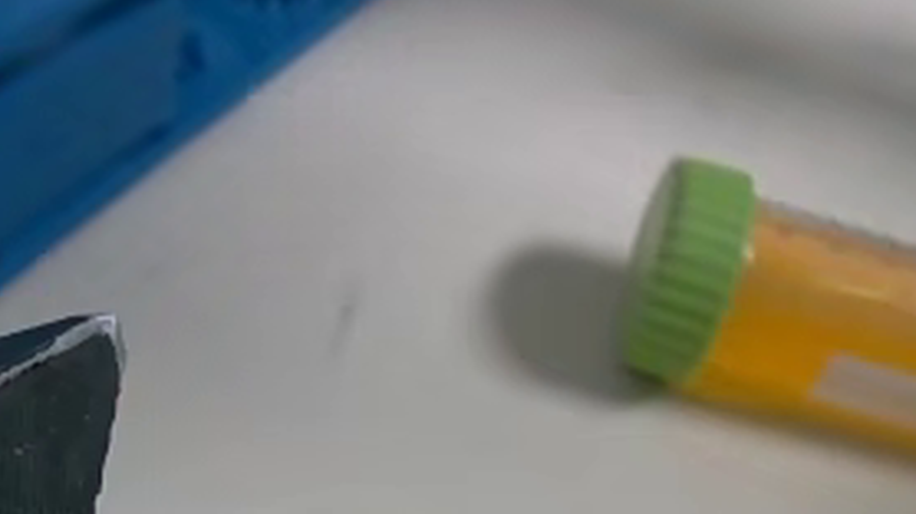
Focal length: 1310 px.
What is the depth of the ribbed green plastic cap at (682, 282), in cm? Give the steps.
Physical size ≈ 3.4 cm
Endpoints: (656, 375), (716, 163)
Size in the image = sqrt((716 - 656)^2 + (375 - 163)^2) = 220 px
Distance = focal length * physical size / size in the image = 1310 * 3.4 / 220 = 20.2 cm
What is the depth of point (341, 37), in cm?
26.3
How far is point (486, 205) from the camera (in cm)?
23.1
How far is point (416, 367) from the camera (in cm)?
20.0
